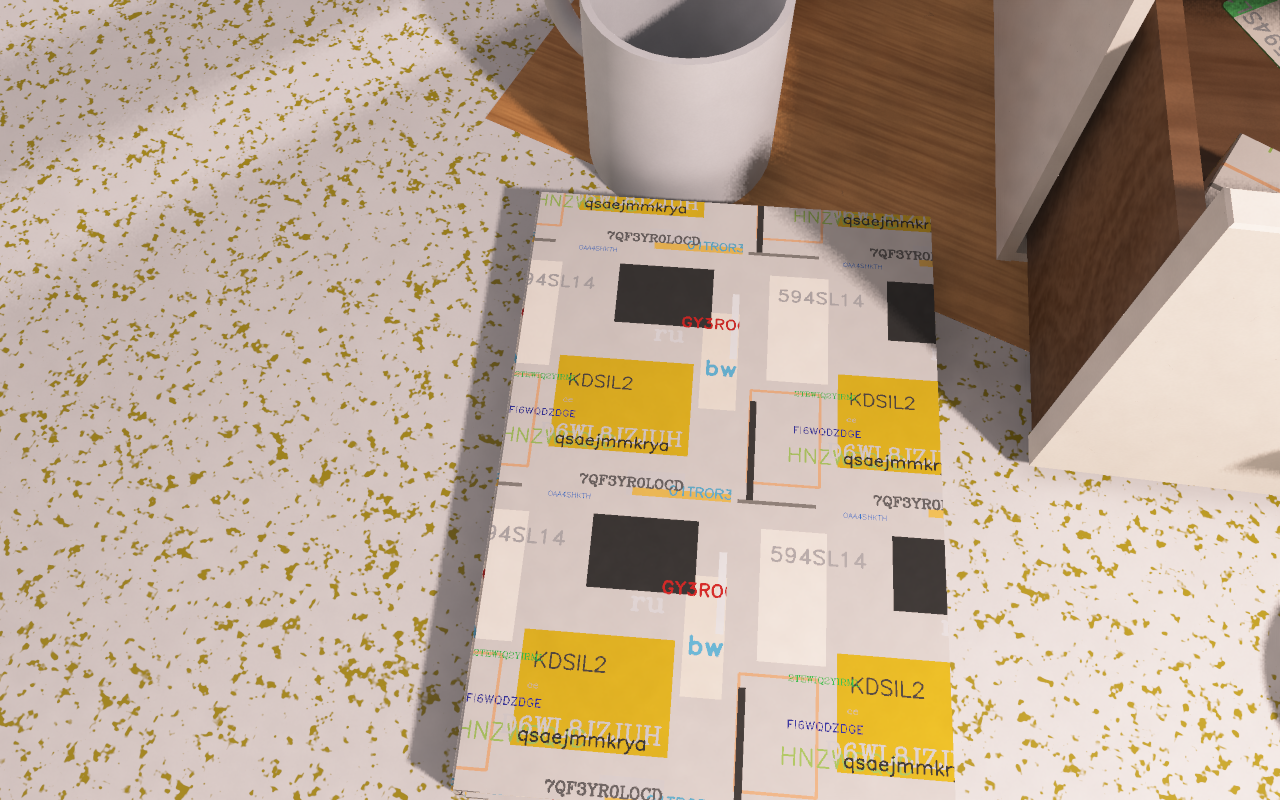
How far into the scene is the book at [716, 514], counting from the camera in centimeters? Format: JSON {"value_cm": 36.9}
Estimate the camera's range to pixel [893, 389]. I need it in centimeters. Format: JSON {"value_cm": 39.0}
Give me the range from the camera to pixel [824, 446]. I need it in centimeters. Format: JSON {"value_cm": 38.0}
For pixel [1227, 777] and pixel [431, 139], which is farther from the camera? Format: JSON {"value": "pixel [431, 139]"}
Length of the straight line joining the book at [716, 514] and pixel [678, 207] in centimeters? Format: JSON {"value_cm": 12.8}
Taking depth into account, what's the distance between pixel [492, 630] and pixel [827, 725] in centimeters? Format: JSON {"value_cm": 11.1}
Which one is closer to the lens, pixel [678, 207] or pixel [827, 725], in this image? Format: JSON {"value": "pixel [827, 725]"}
